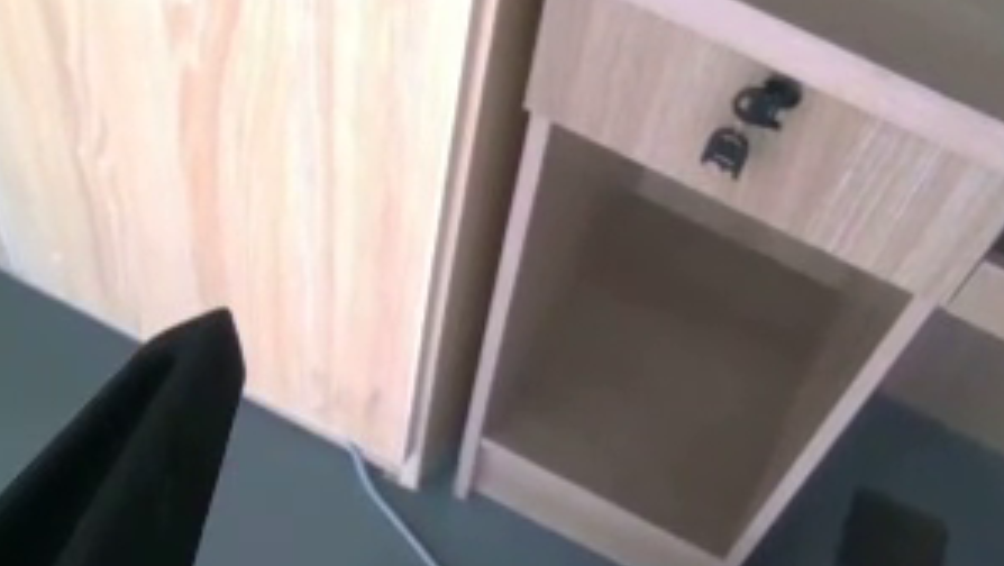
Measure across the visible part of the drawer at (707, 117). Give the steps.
Physical span ≈ 23.6 cm
Endpoints: (540, 39), (930, 222)
Apparent span = √((930 - 540)² + (222 - 39)²) = 431 px
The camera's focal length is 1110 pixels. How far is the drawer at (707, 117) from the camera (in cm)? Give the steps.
Distance = focal length × physical span / apparent span = 1110 × 23.6 / 431 = 60.8 cm
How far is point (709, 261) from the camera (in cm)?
112.3
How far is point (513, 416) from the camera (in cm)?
98.8
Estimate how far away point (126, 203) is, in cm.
86.2
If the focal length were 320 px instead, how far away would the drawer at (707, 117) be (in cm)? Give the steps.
Distance = focal length × physical span / apparent span = 320 × 23.6 / 431 = 17.5 cm
